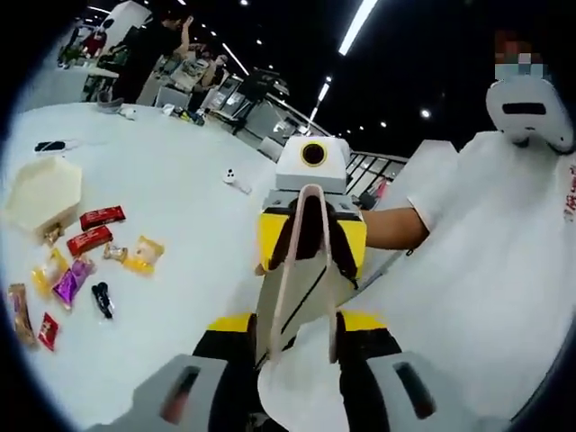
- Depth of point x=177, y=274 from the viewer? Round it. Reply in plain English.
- About 27 cm from the camera.
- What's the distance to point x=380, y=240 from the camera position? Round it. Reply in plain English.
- The camera is 35 cm from point x=380, y=240.
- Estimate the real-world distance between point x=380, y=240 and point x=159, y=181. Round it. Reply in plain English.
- I'd say 56 cm.
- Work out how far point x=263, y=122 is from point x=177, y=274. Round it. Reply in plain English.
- I'd say 587 cm.
